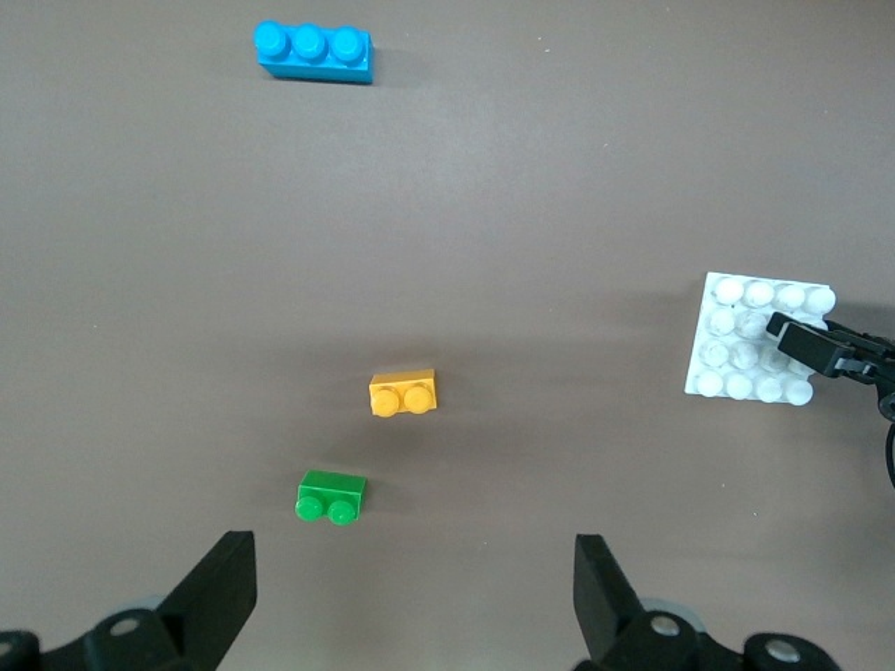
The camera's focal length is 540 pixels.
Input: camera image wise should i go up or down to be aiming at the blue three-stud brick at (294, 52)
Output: Up, in its own frame.
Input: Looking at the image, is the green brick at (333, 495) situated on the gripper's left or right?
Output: It's left for the green brick at (333, 495).
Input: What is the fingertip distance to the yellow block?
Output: Estimated at 34.6cm.
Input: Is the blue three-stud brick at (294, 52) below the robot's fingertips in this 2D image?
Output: No.
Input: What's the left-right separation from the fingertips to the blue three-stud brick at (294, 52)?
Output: My estimate is 12.4cm left.
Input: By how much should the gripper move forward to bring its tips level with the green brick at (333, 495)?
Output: 35.9cm ahead.
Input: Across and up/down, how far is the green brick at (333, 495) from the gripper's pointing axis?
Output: Move 10.7cm left and 12.1cm down.
